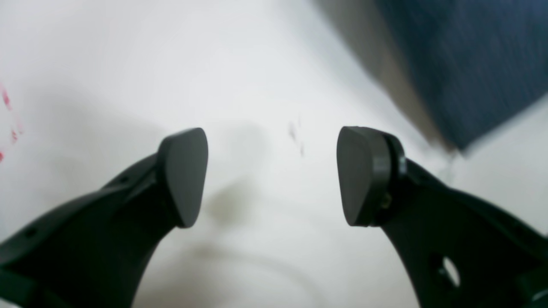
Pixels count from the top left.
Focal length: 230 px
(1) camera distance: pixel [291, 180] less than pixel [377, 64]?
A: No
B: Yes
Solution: A
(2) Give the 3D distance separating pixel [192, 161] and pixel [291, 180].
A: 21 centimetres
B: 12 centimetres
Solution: B
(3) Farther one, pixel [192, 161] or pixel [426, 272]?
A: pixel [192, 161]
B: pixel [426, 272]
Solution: A
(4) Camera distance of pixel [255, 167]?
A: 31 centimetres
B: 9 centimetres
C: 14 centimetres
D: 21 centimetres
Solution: D
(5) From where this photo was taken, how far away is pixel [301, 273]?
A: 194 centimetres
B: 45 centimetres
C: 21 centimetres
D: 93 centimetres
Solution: C
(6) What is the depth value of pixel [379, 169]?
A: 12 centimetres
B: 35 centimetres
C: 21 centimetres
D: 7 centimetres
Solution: D
